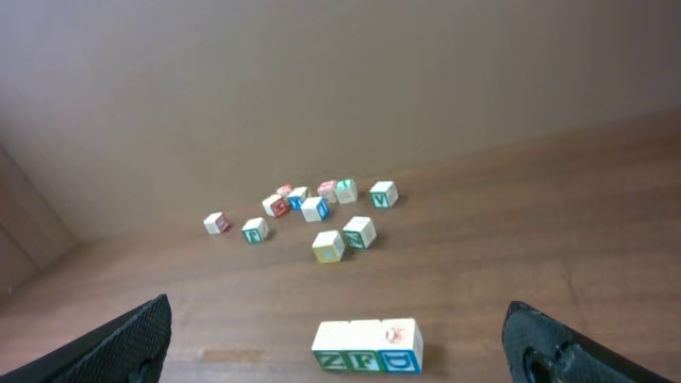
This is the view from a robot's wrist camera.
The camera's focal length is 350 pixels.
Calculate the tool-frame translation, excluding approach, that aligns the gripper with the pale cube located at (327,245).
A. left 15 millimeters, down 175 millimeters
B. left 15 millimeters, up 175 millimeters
A
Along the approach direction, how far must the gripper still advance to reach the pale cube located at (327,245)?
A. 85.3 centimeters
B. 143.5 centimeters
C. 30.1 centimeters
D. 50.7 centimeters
C
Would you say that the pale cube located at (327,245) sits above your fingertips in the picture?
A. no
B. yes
B
